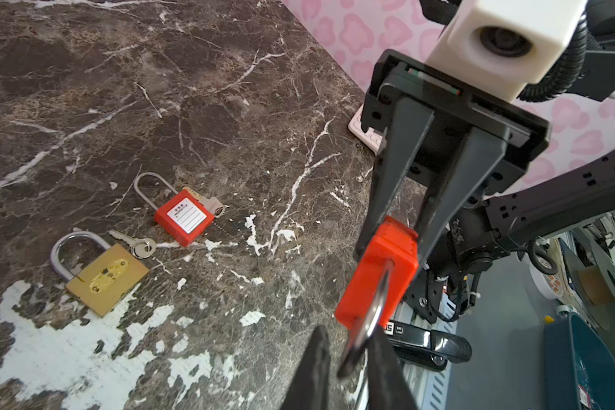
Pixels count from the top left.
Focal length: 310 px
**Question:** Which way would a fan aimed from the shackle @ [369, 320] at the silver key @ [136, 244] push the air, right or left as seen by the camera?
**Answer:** left

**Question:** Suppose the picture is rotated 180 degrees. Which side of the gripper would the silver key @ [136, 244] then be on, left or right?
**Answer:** right

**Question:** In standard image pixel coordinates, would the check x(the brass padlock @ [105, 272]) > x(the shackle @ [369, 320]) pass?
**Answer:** no

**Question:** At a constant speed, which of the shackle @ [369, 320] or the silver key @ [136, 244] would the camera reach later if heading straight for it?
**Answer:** the silver key

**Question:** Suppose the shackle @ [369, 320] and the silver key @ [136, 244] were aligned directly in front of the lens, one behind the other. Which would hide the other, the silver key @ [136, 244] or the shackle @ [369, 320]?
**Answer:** the shackle

